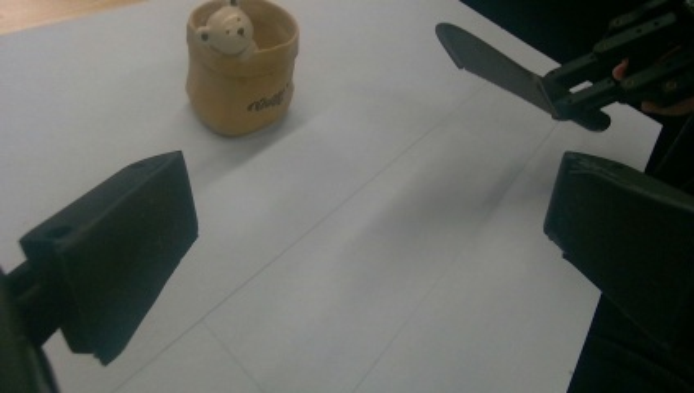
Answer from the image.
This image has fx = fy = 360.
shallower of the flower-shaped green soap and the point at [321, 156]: no flower-shaped green soap in this image
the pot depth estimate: 23.9 cm
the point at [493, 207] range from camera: 31.7 cm
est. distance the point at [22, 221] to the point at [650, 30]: 43.5 cm
